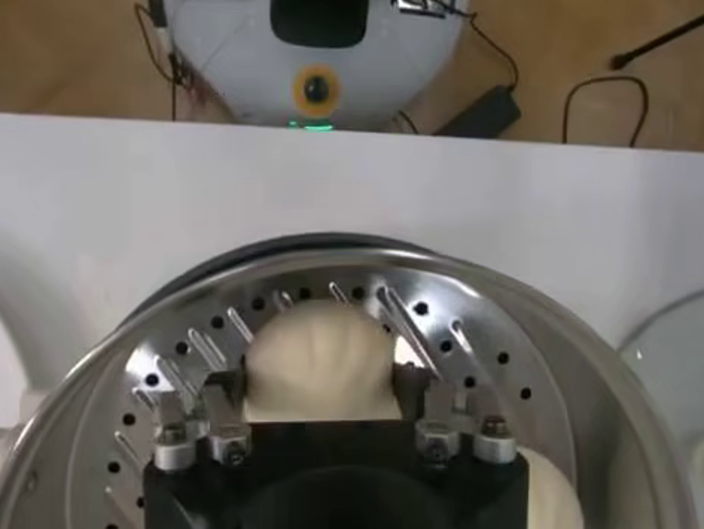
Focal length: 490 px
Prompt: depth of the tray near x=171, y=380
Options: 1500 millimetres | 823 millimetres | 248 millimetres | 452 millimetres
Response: 248 millimetres

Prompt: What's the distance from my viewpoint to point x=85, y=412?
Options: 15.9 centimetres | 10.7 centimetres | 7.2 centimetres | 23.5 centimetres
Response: 23.5 centimetres

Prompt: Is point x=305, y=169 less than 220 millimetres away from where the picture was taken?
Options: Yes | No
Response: No

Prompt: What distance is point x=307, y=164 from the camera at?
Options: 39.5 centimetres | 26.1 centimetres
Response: 39.5 centimetres

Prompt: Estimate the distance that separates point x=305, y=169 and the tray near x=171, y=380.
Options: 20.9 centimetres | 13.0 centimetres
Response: 20.9 centimetres

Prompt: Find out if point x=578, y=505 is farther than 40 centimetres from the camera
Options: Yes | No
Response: No

